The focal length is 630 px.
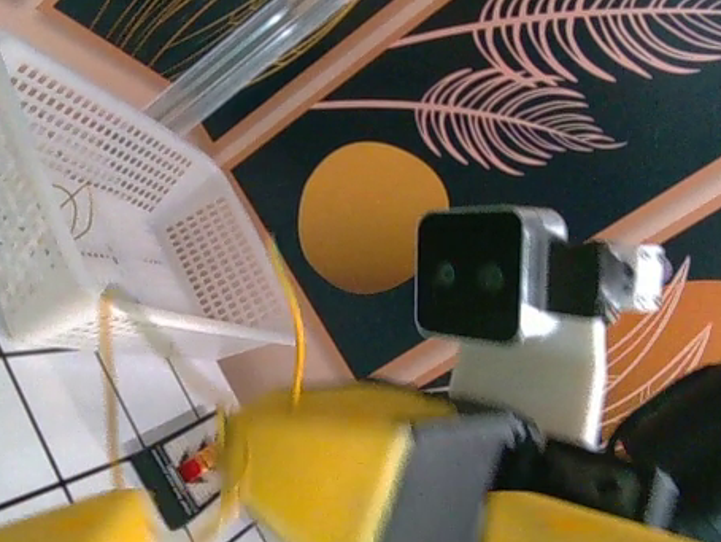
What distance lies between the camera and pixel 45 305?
40.6 centimetres

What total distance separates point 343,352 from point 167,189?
28.2cm

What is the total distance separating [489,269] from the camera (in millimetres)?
189

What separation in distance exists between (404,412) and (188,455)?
41.4 cm

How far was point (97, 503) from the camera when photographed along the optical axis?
81 millimetres

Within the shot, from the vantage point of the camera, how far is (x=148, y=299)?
63.7 cm

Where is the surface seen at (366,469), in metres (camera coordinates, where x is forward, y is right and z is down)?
(0.131, 0.001, 0.042)

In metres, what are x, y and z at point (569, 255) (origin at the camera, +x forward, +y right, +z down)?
(0.188, 0.060, -0.004)

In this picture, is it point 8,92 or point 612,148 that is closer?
point 8,92

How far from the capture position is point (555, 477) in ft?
0.570

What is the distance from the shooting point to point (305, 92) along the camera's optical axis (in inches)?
30.22

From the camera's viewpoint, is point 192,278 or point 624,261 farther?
point 192,278

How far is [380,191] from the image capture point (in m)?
0.739

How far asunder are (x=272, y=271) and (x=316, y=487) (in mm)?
586

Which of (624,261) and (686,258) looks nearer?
(624,261)

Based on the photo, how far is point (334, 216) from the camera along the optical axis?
75.1 centimetres

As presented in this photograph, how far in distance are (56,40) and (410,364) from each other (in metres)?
0.502

